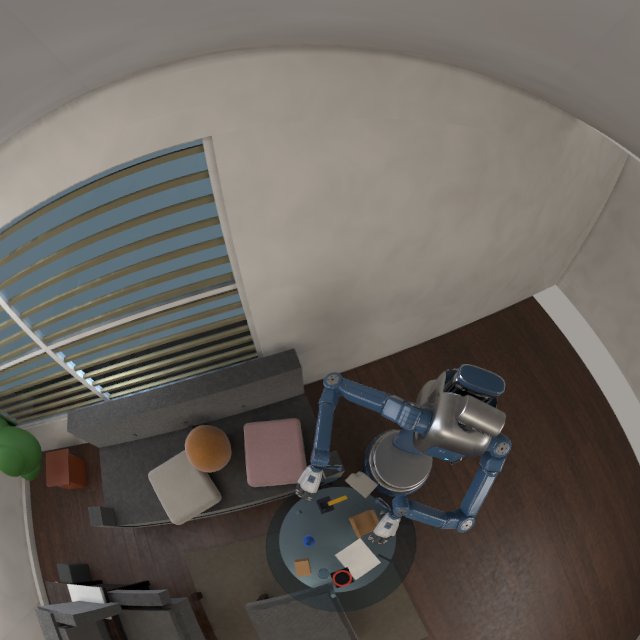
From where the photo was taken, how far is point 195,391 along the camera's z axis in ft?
6.023

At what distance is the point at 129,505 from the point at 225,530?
2.792ft

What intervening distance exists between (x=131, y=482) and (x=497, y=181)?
3.651 metres

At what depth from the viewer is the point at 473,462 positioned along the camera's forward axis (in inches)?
90.25

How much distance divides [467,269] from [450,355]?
114.5 cm

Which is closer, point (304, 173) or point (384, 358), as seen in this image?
point (304, 173)

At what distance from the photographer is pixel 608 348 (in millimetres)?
3001

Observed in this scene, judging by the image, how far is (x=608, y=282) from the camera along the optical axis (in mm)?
2820

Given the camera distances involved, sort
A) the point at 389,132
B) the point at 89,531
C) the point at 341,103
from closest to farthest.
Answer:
the point at 341,103 → the point at 389,132 → the point at 89,531

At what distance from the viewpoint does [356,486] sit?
159.8cm

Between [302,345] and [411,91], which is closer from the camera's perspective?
[411,91]

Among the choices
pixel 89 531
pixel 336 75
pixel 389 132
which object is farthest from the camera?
pixel 89 531

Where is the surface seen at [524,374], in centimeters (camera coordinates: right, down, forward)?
(251.3, 67.0, 286.5)

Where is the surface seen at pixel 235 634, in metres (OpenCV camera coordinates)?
(-0.711, 2.647, 1.279)

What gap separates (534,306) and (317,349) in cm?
354.0

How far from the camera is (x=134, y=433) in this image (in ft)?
6.203

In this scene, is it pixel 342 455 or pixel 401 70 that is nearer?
pixel 401 70

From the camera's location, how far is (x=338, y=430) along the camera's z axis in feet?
8.366

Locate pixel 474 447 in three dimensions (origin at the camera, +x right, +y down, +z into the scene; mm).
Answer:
(706, 582, 1092)

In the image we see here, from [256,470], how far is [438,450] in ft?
4.154

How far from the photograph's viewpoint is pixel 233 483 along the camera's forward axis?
6.088 ft

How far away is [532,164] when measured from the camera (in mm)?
1543

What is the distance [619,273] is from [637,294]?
443mm
